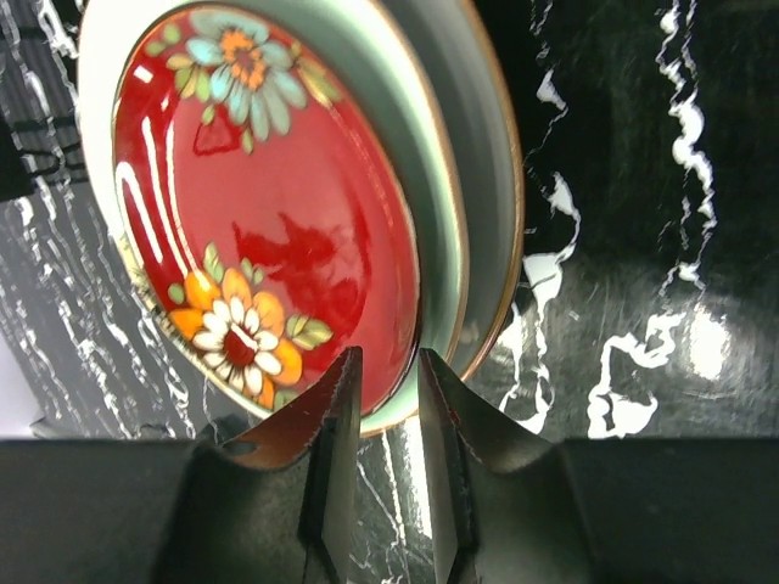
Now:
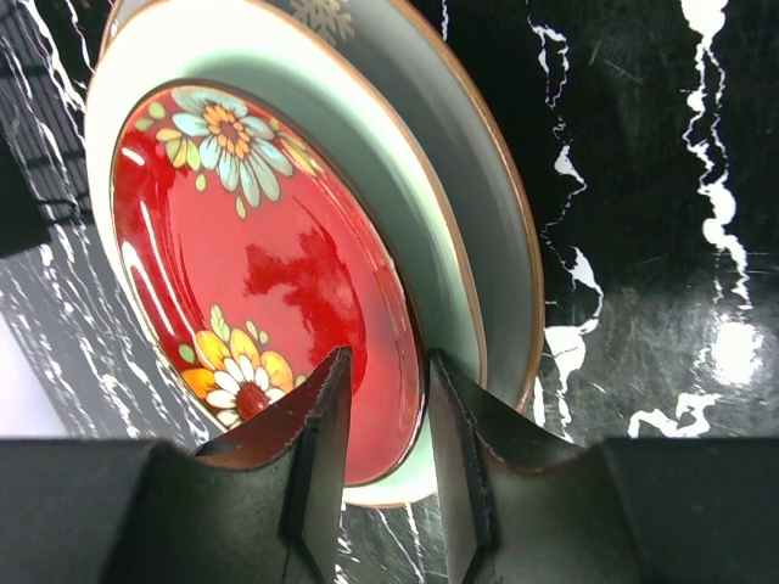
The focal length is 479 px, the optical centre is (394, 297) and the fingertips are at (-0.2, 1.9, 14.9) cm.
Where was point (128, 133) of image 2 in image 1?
[139, 54]
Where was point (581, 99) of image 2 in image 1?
[564, 24]
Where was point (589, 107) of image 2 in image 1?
[572, 32]
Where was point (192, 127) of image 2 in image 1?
[206, 54]
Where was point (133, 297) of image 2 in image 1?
[124, 234]
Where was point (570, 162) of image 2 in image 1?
[552, 87]
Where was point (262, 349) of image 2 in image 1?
[255, 290]
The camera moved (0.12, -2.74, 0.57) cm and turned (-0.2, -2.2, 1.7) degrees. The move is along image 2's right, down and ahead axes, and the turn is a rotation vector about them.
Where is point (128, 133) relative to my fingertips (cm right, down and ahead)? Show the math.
In image 1: (139, 54)
Lens distortion: small
Corrected for the turn = (139, 54) rotated by (0.2, 2.2, -1.7) degrees = (155, 64)
Parallax in y = 64 - 133 = -69 px
Pixels from centre = 64 - 297 = -233 px
Depth = (focal length × move down - pixels from centre × move ahead) / parallax = (479 × (-2.74) - (-233) × 0.57) / (-69) = (-1312.46 - (-132.81)) / (-69) = -1179.65 / (-69) = 17.1 cm
Right of the camera = (x - centre x) × depth / focal length = (128 - 394) × 17.1 / 479 = -9.5 cm
Down from the camera = (y - centre y) × depth / focal length = (133 - 297) × 17.1 / 479 = -5.9 cm
From the fingertips = (right, down, depth) - fingertips = (-9.5, -5.9, 17.1) - (-0.2, 1.9, 14.9) = (-9.3, -7.8, 2.2) cm
Between the fingers? no
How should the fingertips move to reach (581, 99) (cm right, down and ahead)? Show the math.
In image 1: (564, 24)
Lens distortion: small
Corrected for the turn = (564, 24) rotated by (0.2, 2.2, -1.7) degrees = (577, 13)
Parallax in y = 13 - 99 = -86 px
Pixels from centre = 13 - 297 = -284 px
Depth = (focal length × move down - pixels from centre × move ahead) / parallax = (479 × (-2.74) - (-284) × 0.57) / (-86) = (-1312.46 - (-161.88)) / (-86) = -1150.58 / (-86) = 13.4 cm
Right of the camera = (x - centre x) × depth / focal length = (581 - 394) × 13.4 / 479 = 5.2 cm
Down from the camera = (y - centre y) × depth / focal length = (99 - 297) × 13.4 / 479 = -5.5 cm
From the fingertips = (right, down, depth) - fingertips = (5.2, -5.5, 13.4) - (-0.2, 1.9, 14.9) = (5.4, -7.4, -1.5) cm
Between the fingers? no
